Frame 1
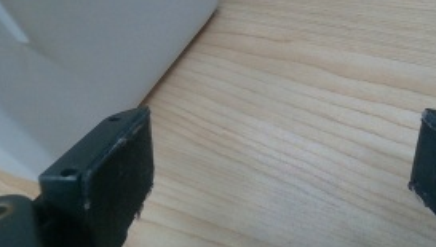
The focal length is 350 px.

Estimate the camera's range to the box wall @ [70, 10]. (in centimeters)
14.0cm from the camera.
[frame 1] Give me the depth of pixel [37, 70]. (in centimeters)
Somewhere near 13.4cm.
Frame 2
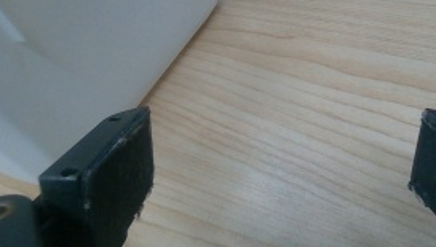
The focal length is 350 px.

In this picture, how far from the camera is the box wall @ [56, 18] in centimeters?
Around 13.2cm.
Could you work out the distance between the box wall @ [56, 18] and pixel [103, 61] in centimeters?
roughly 2.8cm
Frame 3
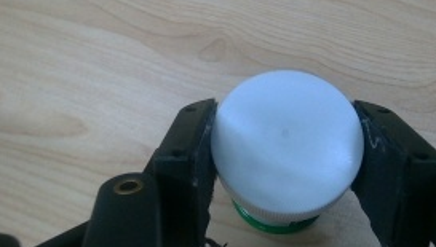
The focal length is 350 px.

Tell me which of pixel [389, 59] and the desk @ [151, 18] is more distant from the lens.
It's the desk @ [151, 18].
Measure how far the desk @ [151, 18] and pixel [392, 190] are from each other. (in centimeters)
Roughly 14.8cm.
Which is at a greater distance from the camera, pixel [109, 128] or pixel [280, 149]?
That would be pixel [109, 128].
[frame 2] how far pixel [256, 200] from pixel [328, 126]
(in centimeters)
Best guess: 4.5cm.
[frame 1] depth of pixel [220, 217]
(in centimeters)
Close to 13.7cm.
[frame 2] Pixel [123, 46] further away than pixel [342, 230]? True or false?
true
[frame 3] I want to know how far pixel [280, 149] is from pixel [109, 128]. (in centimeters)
Estimated: 10.3cm.
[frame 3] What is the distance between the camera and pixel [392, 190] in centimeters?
7.3cm or so.
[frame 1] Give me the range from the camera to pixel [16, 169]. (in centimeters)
15.1cm, roughly.
